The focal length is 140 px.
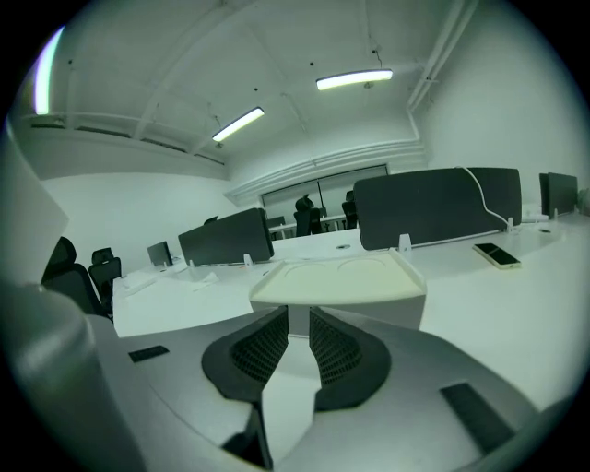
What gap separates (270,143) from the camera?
11.052ft

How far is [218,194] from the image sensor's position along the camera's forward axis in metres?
3.583

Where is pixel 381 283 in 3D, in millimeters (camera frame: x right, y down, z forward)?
(116, 62, 172)

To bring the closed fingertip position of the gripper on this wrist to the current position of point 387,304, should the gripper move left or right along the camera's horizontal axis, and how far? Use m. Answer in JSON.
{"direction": "right", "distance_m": 0.115}

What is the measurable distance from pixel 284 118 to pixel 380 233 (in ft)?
12.208

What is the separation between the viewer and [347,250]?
0.584 metres

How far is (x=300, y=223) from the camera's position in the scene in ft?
5.434

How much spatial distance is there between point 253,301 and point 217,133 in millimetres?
3297

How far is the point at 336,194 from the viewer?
349.2 centimetres

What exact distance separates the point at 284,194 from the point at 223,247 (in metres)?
3.526

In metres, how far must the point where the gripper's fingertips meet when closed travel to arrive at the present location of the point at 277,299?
0.095

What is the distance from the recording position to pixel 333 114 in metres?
2.700

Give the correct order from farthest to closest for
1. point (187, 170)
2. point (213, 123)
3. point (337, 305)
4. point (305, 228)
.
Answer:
point (187, 170), point (213, 123), point (305, 228), point (337, 305)

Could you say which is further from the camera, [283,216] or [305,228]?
[283,216]

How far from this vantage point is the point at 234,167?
12.752 ft

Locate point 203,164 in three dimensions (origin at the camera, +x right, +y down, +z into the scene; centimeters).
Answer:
(-265.4, -208.5, 319.3)

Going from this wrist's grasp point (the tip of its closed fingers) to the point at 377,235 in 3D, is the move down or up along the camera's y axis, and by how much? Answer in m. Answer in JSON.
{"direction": "up", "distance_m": 0.064}

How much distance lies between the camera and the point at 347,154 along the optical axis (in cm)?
262.6

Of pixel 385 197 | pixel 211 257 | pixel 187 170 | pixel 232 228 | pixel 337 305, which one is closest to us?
pixel 337 305

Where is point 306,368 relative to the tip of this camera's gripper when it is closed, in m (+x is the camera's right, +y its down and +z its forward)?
(0.018, 0.108, 0.029)

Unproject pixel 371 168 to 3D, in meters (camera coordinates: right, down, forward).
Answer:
(1.842, -1.776, 3.047)

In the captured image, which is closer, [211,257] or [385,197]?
[385,197]

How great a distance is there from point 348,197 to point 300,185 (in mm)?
1671

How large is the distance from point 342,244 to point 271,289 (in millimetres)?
551

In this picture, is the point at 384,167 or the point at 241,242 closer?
the point at 241,242

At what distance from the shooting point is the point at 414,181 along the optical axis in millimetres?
358

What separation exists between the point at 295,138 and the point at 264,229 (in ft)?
11.909
